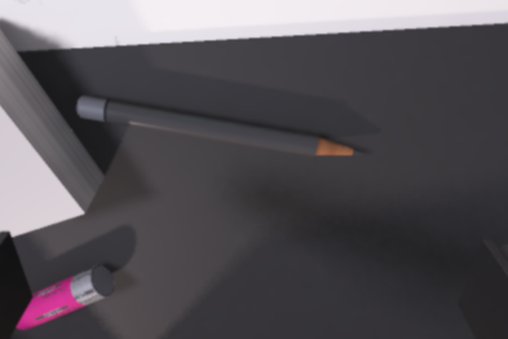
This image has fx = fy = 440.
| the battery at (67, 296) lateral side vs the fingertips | left |
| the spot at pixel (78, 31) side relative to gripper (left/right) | left |
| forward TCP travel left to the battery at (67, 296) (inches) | 2 |
